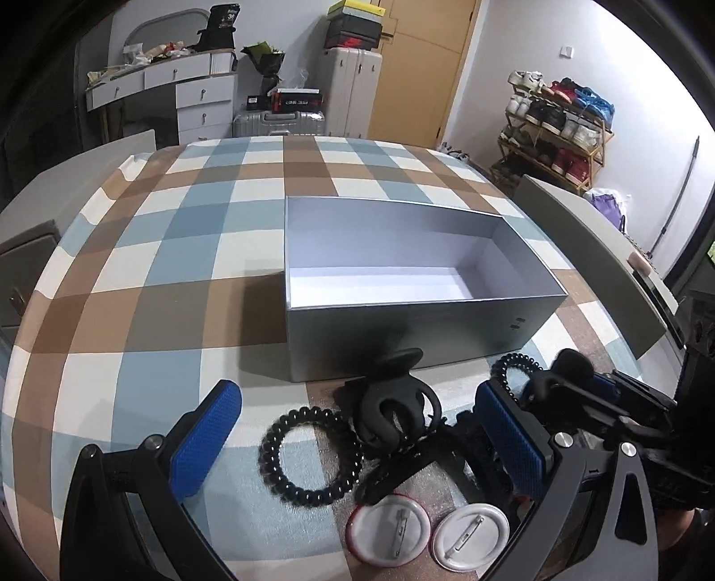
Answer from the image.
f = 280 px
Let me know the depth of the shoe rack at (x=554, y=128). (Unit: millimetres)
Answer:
928
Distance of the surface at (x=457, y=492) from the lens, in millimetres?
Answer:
118
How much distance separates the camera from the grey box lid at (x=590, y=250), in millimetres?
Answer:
341
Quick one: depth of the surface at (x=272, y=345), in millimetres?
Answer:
163
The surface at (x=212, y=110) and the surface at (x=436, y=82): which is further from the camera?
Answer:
surface at (x=436, y=82)
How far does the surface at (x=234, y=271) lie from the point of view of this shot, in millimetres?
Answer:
199
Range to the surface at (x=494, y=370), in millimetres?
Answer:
174
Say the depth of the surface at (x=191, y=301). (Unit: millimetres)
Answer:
172
